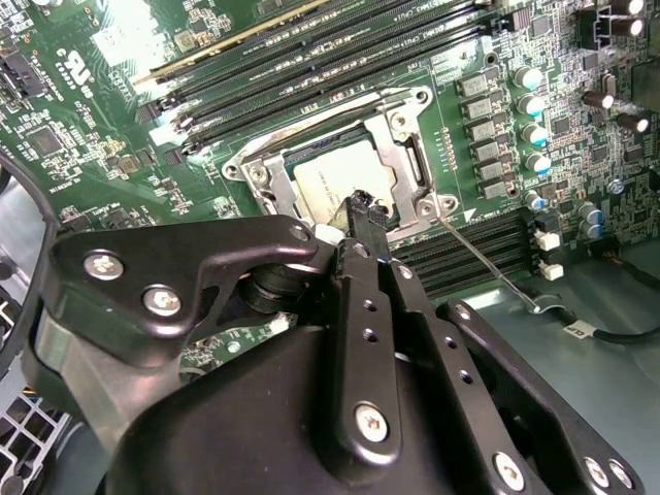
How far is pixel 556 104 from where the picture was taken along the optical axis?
0.183m

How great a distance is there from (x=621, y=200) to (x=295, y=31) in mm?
182

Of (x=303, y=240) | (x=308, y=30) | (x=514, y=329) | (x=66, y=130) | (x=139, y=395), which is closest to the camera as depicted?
(x=139, y=395)

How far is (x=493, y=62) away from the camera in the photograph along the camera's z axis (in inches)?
6.82

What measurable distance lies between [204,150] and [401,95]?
0.306 feet

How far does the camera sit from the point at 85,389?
0.222ft

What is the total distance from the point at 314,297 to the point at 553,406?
0.064m

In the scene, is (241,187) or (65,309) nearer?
(65,309)

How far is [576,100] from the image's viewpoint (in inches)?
7.18

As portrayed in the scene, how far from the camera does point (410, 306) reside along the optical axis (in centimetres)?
10.9

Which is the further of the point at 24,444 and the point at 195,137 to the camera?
the point at 24,444

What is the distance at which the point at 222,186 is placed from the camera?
7.86 inches

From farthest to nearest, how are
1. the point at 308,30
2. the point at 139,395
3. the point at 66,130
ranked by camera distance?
the point at 66,130, the point at 308,30, the point at 139,395

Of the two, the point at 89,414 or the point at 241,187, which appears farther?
the point at 241,187

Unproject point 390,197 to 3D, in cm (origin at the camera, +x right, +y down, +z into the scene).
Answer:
(3.0, -2.3, 19.7)

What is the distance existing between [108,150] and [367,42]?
127mm

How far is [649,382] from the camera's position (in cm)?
16.5

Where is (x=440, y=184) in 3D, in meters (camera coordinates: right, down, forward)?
(0.055, -0.030, 0.201)

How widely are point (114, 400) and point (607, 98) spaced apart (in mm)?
205

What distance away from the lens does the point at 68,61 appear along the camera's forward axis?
0.170 m

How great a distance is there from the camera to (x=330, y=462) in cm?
6.1

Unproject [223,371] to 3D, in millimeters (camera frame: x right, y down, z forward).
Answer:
(-18, 22, 70)

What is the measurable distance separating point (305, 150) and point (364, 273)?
9.2 centimetres
